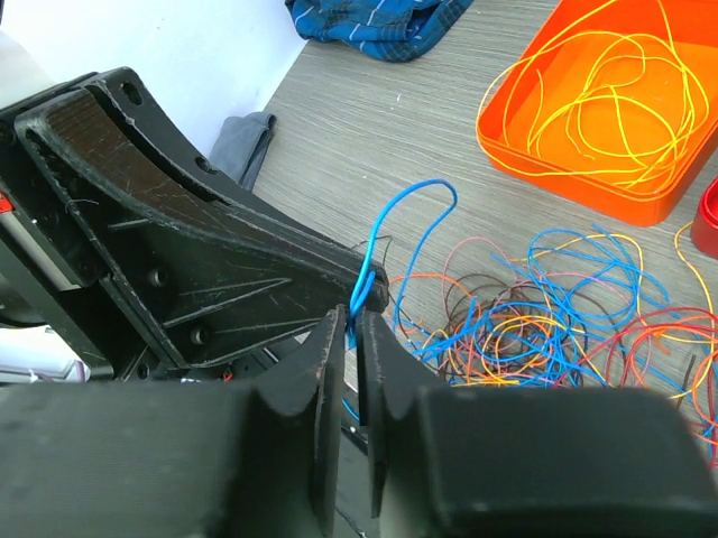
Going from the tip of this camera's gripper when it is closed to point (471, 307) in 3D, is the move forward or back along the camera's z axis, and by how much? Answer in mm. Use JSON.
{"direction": "forward", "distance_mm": 281}

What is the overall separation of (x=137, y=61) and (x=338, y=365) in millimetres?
681

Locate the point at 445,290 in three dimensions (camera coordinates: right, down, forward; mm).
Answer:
(88, 23, 455)

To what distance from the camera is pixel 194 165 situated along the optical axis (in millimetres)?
154

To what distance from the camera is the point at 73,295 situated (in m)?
0.14

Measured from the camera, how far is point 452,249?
0.47 metres

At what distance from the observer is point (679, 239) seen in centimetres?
36.4

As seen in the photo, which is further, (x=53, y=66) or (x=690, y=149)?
(x=53, y=66)

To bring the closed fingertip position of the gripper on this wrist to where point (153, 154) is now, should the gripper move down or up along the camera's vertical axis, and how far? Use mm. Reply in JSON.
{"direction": "up", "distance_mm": 56}

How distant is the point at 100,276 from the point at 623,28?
0.52 meters

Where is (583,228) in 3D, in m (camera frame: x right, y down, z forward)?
(0.208, -0.038, 0.406)

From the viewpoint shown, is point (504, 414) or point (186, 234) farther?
point (186, 234)

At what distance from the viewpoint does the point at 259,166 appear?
26.32 inches

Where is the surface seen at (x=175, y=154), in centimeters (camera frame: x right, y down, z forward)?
(-6.3, -3.9, 14.9)

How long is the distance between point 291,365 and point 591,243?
1.254 feet

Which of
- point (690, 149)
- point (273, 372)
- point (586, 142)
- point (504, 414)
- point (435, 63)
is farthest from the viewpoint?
point (435, 63)

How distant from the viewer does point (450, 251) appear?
46.7 centimetres

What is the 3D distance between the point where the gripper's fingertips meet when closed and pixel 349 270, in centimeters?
1.9

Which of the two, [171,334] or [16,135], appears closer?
[16,135]

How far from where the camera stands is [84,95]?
0.12 metres

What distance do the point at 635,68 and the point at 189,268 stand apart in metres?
0.47

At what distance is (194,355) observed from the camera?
0.545 feet

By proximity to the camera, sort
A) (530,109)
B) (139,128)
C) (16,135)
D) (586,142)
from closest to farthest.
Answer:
1. (16,135)
2. (139,128)
3. (586,142)
4. (530,109)

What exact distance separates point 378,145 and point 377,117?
45 mm

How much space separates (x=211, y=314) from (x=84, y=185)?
62 mm

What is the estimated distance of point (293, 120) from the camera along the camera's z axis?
66.8 cm

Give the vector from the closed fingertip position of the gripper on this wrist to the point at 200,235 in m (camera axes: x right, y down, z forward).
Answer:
(-0.047, -0.028, -0.013)
